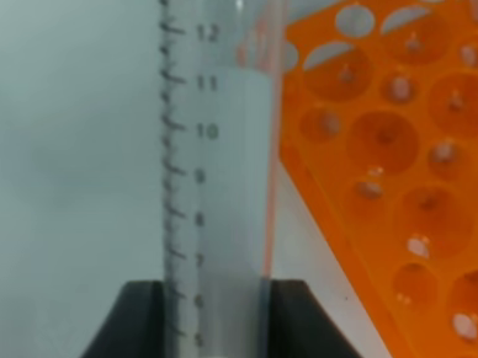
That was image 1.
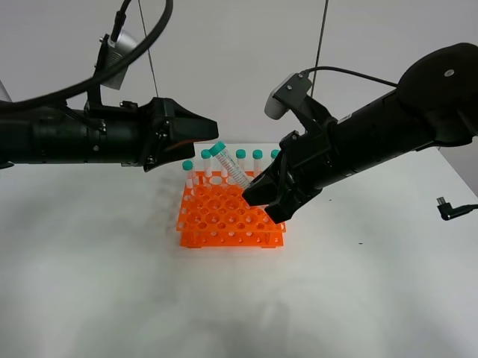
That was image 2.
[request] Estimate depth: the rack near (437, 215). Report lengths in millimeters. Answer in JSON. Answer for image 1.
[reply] {"answer_mm": 253}
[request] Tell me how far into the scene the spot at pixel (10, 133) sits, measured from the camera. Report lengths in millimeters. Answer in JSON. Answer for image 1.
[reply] {"answer_mm": 319}
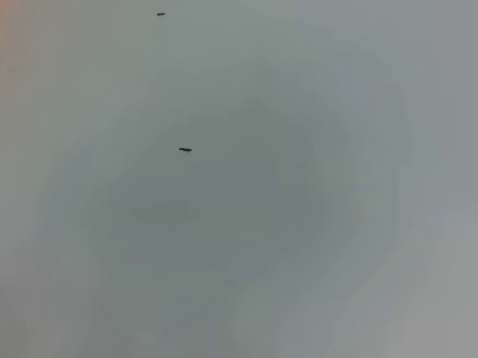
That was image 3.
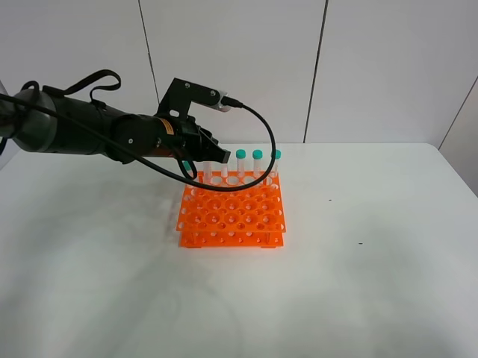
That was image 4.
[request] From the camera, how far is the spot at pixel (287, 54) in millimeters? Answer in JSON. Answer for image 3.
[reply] {"answer_mm": 527}
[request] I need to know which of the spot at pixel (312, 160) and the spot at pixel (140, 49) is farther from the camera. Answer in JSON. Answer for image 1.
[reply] {"answer": "spot at pixel (140, 49)"}
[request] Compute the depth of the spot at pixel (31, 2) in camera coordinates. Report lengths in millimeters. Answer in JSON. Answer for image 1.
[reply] {"answer_mm": 327}
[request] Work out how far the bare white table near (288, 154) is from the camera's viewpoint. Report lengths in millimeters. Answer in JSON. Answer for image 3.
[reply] {"answer_mm": 474}
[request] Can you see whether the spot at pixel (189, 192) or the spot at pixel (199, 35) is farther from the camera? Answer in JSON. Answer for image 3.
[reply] {"answer": "spot at pixel (199, 35)"}
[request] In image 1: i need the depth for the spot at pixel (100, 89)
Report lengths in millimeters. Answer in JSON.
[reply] {"answer_mm": 323}
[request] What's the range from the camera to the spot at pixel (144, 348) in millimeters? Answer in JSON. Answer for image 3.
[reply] {"answer_mm": 393}
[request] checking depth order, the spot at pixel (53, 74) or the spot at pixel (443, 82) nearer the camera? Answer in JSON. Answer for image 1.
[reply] {"answer": "spot at pixel (443, 82)"}
